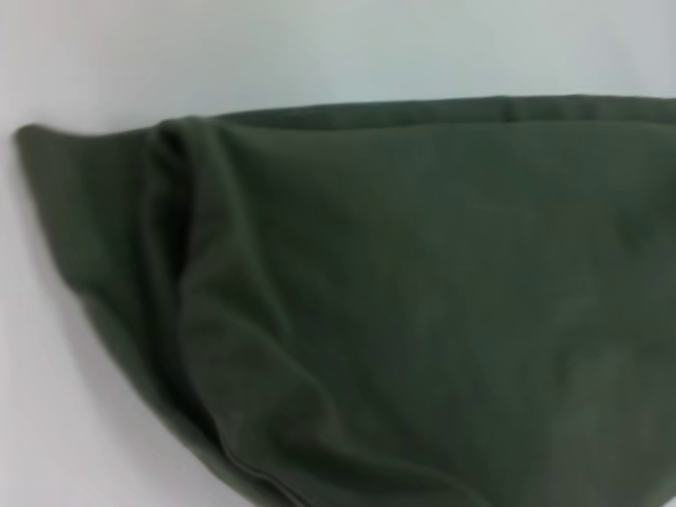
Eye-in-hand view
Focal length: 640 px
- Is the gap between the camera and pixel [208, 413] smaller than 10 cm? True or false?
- False.
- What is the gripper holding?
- Nothing visible; no gripper is in view.
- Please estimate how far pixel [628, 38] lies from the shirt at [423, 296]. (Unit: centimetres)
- About 33.3 cm.
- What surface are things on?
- A plain white or pale grey surface.
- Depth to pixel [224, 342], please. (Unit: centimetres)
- About 24.2 cm.
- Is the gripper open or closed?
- The gripper isn't visible, so it can't be told.
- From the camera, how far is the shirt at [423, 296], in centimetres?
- It's about 30.4 cm away.
